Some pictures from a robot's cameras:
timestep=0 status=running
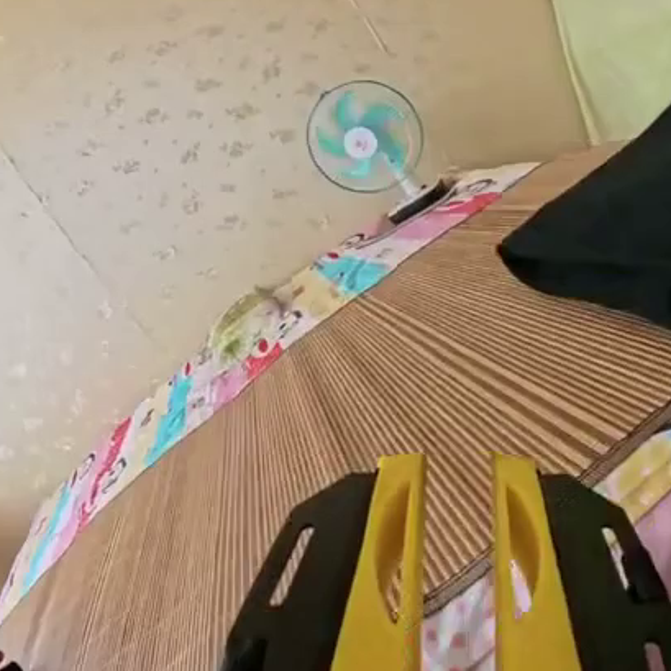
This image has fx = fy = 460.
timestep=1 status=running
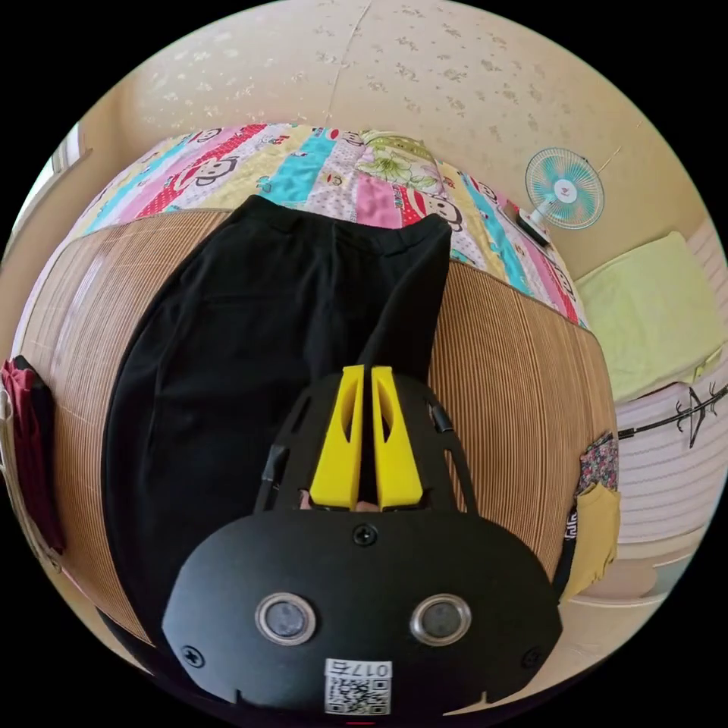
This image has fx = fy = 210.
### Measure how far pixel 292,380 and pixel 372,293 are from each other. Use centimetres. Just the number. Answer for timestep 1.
18

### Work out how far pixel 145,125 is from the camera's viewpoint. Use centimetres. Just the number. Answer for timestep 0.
177

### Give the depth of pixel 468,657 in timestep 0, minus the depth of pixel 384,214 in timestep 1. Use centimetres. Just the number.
-17

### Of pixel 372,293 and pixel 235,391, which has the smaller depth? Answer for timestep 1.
pixel 235,391

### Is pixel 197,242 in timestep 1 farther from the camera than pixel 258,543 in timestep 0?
No.

